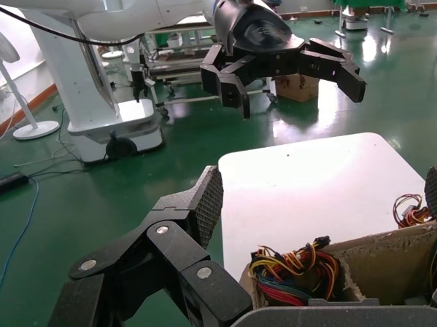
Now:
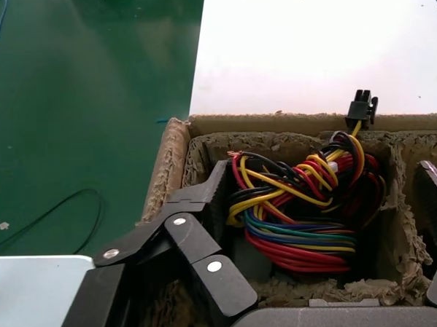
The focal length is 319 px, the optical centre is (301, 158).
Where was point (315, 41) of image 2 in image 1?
[304, 187]
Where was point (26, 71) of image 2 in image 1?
[52, 246]
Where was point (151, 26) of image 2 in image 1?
[160, 188]
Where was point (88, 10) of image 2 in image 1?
[106, 184]
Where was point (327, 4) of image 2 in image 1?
[307, 158]
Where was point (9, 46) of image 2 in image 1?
[37, 227]
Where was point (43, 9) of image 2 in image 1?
[67, 190]
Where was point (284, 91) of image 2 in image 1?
[289, 228]
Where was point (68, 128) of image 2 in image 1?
hidden
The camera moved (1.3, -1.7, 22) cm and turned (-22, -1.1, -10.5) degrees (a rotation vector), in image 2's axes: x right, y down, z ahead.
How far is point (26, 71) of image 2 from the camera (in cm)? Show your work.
Match in image 1: (52, 246)
Lens distortion: small
With the camera's turn undone = (52, 246) rotated by (22, 1.1, 10.5) degrees = (62, 76)
Disparity in x = 62 - 26 = 36 px
Pixels from centre = 62 - 301 = -239 px
Depth = (focal length × move right - pixels from centre × move ahead) / disparity = (319 × 1.3 - (-239) × 22) / 36 = (414.7 - (-5258)) / 36 = 5672.7 / 36 = 157.6 cm
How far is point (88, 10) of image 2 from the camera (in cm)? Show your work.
Match in image 1: (106, 184)
Lens distortion: small
With the camera's turn undone = (106, 184) rotated by (22, 1.1, 10.5) degrees = (112, 21)
Disparity in x = 112 - 88 = 24 px
Pixels from centre = 112 - 301 = -189 px
Depth = (focal length × move right - pixels from centre × move ahead) / disparity = (319 × 1.3 - (-189) × 22) / 24 = (414.7 - (-4158)) / 24 = 4572.7 / 24 = 190.5 cm
